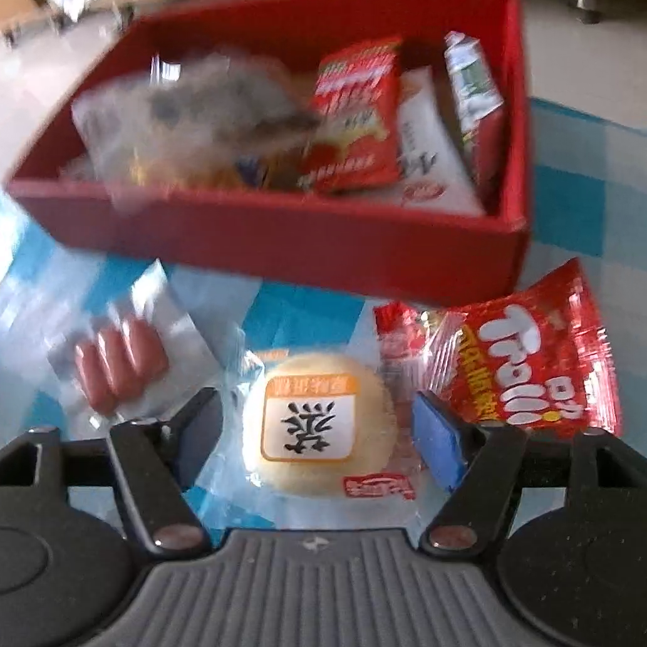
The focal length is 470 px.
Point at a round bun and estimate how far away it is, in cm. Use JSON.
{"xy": [284, 450], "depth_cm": 15.8}
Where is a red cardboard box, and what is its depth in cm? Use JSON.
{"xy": [319, 241], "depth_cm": 19.0}
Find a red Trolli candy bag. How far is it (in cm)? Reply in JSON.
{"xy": [524, 359], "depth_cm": 17.7}
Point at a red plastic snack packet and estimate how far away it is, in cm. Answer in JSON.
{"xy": [357, 88], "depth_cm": 25.9}
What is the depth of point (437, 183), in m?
0.221
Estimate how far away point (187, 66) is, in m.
0.337
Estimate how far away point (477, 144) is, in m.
0.194
